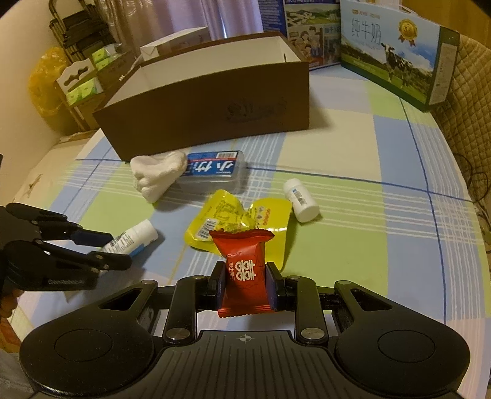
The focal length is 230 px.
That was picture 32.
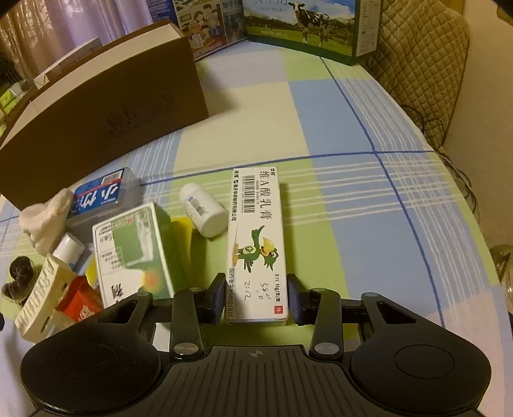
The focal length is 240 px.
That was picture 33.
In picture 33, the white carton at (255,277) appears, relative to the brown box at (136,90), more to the right.
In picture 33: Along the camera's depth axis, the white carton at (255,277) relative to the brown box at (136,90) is closer.
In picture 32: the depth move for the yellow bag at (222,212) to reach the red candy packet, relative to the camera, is closer
